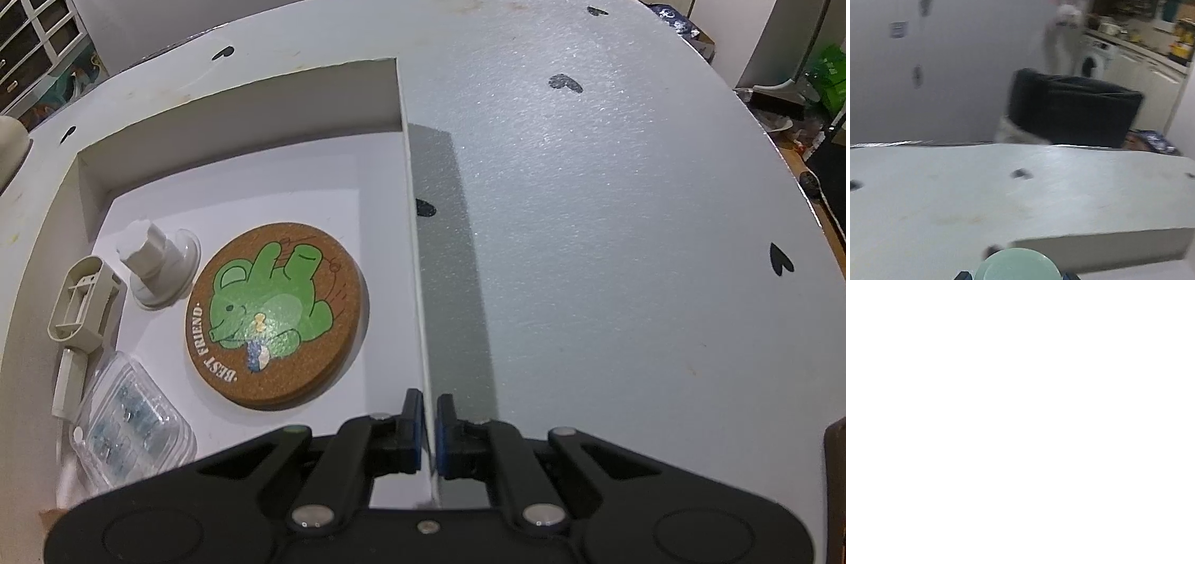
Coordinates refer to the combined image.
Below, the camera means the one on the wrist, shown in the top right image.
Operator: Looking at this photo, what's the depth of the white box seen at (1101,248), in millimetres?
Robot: approximately 297 millimetres
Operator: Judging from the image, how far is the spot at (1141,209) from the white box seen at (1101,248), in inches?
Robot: approximately 6.7 inches
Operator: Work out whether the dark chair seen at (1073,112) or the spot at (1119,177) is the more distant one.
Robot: the dark chair seen at (1073,112)
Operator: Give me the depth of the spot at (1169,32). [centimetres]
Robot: approximately 243.4 centimetres
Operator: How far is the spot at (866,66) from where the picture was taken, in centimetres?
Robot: approximately 90.6 centimetres
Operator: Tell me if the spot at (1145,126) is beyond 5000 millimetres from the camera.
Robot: no
